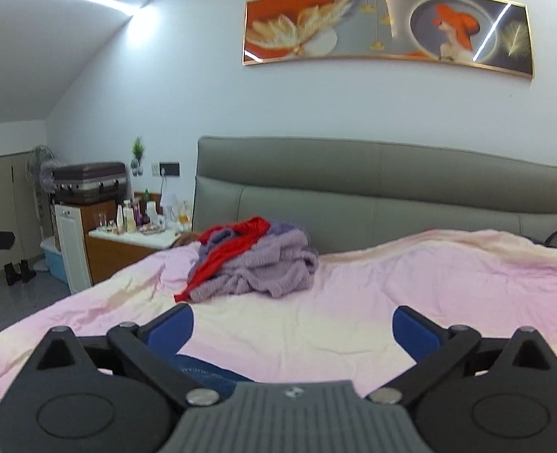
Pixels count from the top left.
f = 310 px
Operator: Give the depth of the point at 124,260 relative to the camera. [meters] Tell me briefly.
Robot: Approximately 1.529 m.
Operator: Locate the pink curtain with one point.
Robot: I can't spot any pink curtain.
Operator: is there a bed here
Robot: Yes.
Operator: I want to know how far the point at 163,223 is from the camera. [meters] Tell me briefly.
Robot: Estimated at 1.709 m.
